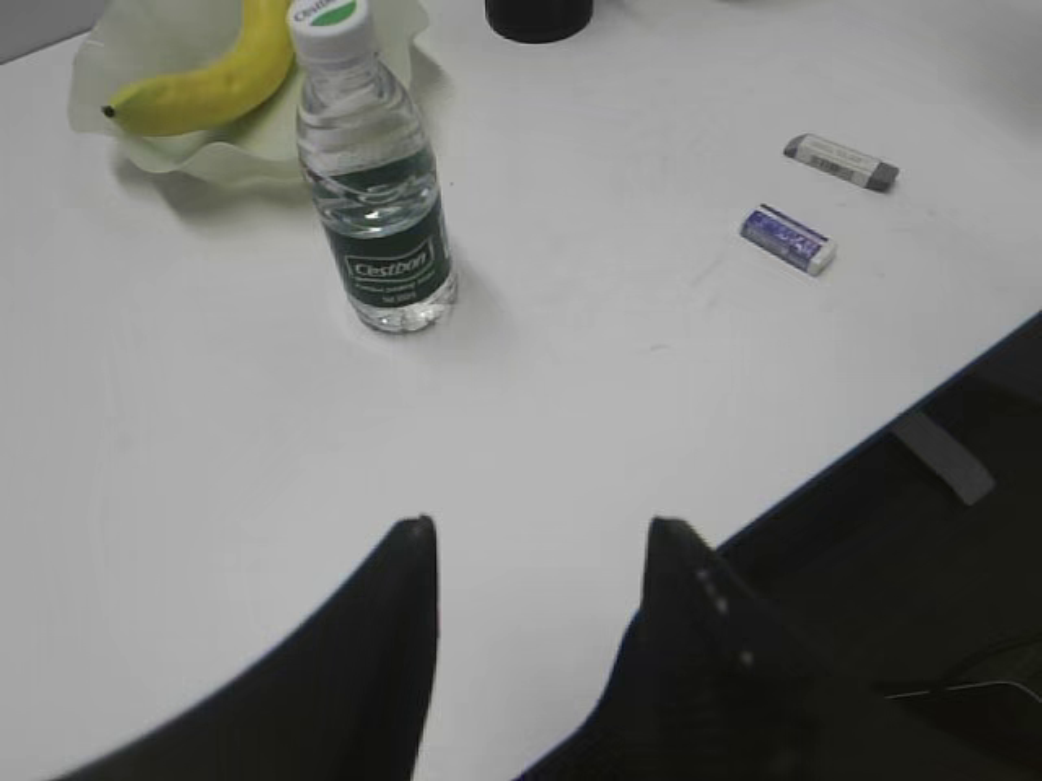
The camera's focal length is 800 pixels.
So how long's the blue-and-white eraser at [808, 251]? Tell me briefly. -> Best guess, 5.0 centimeters.
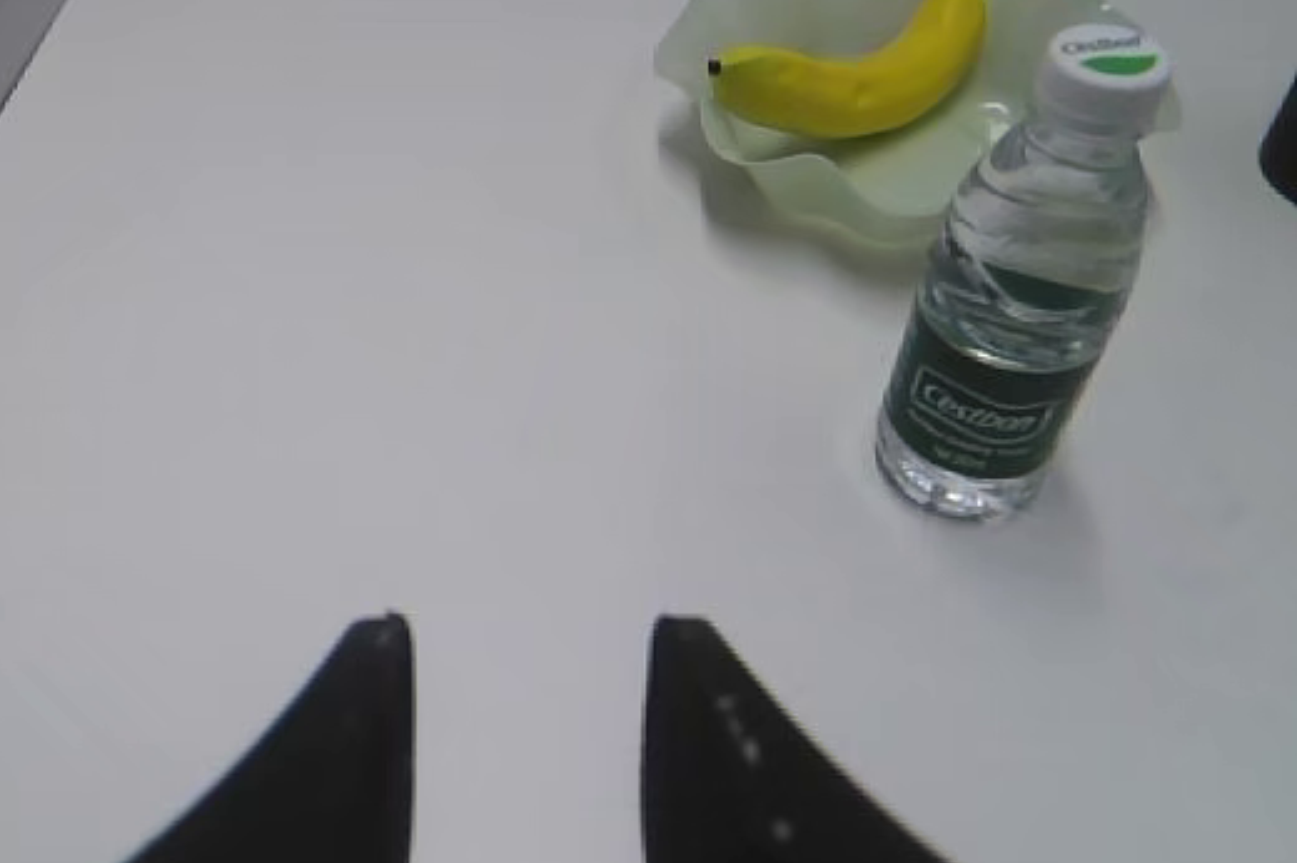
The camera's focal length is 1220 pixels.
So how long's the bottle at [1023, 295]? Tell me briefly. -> Best guess, 17.0 centimeters.
